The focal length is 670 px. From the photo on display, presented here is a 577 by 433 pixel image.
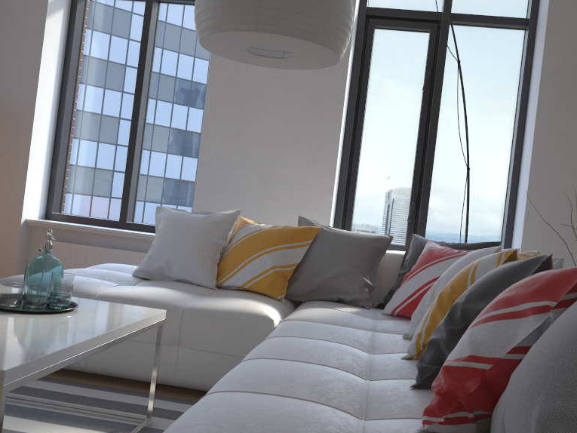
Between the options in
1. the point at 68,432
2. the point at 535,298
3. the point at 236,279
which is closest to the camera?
the point at 535,298

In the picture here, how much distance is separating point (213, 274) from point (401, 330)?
3.69 ft

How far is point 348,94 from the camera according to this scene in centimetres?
494

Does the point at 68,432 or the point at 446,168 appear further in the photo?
the point at 446,168

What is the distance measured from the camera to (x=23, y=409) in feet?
8.32

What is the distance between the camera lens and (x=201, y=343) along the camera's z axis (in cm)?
291

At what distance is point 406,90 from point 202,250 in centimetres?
233

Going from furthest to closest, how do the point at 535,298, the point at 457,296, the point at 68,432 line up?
the point at 68,432, the point at 457,296, the point at 535,298

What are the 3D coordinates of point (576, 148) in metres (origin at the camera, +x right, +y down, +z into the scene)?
(1.93, -0.45, 4.46)

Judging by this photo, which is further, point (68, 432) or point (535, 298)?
point (68, 432)

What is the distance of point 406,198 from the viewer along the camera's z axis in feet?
16.6

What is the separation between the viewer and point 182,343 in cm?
293

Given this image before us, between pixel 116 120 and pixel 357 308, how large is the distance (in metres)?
2.95

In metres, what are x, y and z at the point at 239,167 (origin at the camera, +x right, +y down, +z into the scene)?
(-0.35, -0.35, 4.79)

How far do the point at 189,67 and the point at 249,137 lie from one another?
98cm

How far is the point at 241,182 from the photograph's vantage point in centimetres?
478

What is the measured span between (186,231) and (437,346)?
81.1 inches

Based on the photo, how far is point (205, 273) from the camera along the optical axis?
139 inches

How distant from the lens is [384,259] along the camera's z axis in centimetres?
372

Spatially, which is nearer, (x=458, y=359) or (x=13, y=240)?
(x=458, y=359)

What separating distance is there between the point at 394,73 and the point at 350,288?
88.9 inches

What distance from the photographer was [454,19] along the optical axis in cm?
498

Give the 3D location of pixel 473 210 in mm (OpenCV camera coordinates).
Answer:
(1385, -43, 5000)
